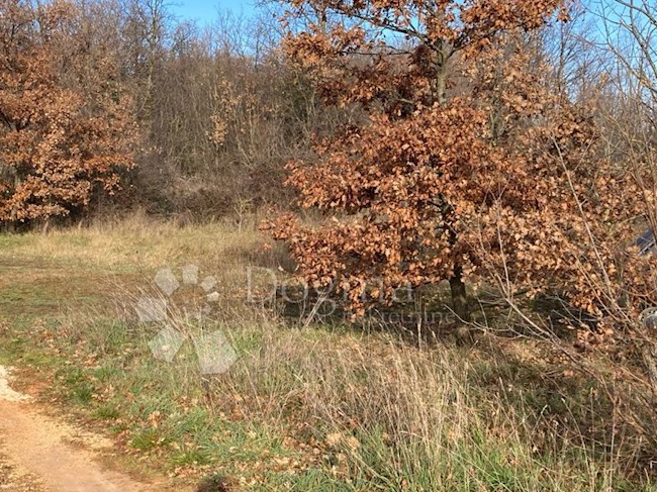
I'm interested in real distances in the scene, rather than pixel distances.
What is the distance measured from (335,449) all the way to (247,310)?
6.39 metres

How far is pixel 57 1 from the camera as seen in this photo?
26.5 metres

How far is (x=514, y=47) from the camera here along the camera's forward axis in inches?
449

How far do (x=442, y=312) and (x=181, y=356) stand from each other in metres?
5.60

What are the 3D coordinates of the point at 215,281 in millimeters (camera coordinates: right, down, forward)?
(-2749, 877, 17031)

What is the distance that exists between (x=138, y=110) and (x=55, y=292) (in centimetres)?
2345

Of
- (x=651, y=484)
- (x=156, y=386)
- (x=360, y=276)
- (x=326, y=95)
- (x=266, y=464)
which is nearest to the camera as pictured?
(x=651, y=484)

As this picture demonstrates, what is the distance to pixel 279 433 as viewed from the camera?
6.41 m

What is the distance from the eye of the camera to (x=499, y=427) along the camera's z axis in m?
5.95

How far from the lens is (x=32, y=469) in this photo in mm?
6032

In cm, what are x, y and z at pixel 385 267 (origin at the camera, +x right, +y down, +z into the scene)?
(73, 29, 914)

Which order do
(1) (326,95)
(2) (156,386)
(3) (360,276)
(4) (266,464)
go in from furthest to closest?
(1) (326,95)
(3) (360,276)
(2) (156,386)
(4) (266,464)

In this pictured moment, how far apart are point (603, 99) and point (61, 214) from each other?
963 inches

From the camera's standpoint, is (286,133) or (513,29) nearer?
(513,29)

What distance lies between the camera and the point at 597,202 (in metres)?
6.88

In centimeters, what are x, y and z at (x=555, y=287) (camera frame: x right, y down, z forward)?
(261, 49, 825)

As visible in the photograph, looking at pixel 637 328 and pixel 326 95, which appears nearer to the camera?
pixel 637 328

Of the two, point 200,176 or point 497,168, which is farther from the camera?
point 200,176

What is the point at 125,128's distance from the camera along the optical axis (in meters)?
29.1

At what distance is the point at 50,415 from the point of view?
736 centimetres

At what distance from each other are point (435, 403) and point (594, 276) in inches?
61.9

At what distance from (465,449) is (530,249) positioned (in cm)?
295

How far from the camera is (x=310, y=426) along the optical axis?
641 cm
